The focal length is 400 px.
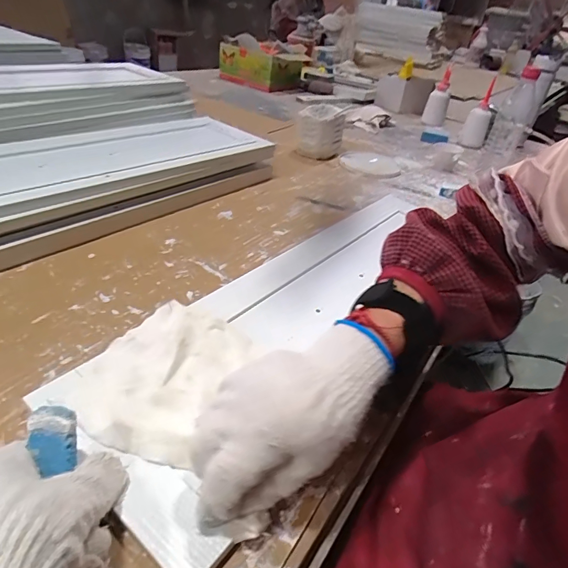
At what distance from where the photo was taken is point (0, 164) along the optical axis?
19.91 inches

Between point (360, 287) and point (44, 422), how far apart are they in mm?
341

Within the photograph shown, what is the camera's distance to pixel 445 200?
0.725 m

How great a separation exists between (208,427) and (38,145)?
1.674 ft

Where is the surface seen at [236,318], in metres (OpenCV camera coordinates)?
(-0.046, 0.033, 0.391)

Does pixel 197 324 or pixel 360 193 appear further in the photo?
pixel 360 193

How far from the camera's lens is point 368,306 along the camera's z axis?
28.5 centimetres

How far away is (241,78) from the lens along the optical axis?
137.0 cm

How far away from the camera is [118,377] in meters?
0.304

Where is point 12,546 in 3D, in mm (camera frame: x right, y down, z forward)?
(-106, 103, 157)

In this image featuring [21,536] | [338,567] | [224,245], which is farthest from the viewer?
[224,245]

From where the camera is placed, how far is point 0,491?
0.597 feet

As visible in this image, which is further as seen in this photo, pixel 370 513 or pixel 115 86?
pixel 115 86

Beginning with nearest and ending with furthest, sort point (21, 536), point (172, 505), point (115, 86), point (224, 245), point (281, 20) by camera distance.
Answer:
point (21, 536)
point (172, 505)
point (224, 245)
point (115, 86)
point (281, 20)

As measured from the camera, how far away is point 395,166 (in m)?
0.834

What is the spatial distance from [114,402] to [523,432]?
30.0 cm

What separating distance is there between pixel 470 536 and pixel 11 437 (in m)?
0.320

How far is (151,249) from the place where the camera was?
48.8cm

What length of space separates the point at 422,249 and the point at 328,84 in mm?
1277

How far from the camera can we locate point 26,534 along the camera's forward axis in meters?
0.164

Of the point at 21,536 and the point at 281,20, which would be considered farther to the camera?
the point at 281,20

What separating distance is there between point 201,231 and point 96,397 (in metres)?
0.288

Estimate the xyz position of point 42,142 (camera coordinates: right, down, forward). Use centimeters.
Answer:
(-33.5, -19.7, 55.8)
